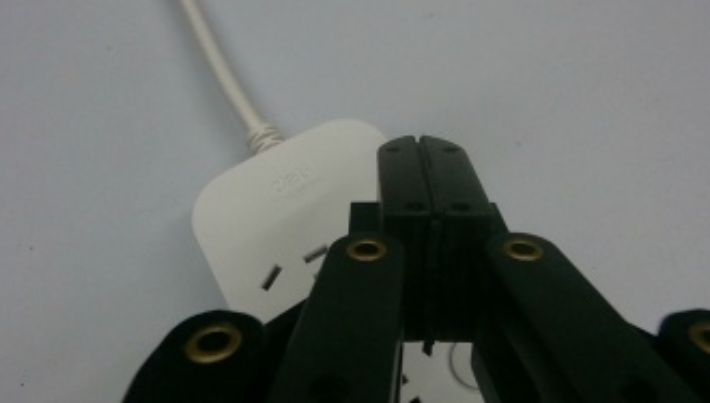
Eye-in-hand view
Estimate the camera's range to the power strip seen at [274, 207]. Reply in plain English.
Looks like 14.4 cm.
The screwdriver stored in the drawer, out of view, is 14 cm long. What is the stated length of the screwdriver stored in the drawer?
14 cm
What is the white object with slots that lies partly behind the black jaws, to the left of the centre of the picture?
It is a power strip with a cord attached.
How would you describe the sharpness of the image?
The image is somewhat soft and lacks fine detail.
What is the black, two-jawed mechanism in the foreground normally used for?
It is normally used for grasping and holding objects.
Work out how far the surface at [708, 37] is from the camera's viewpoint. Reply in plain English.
Its depth is about 20.7 cm.
